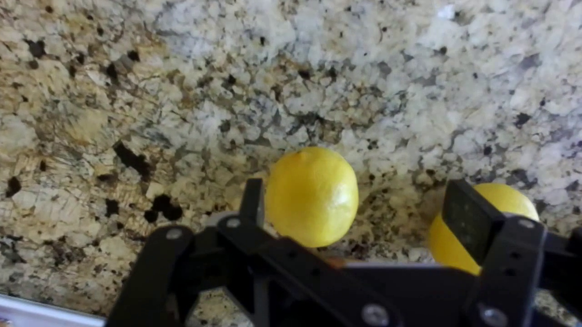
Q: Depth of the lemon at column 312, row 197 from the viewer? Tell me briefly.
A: The lemon at column 312, row 197 sits about 7.1 in away.
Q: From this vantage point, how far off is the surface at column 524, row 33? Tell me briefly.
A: Roughly 8.0 in from the viewpoint.
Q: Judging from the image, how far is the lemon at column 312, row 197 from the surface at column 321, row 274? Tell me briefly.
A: 3.9 in or so.
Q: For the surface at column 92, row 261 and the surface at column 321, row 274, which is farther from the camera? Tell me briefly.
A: The surface at column 92, row 261 sits farther back.
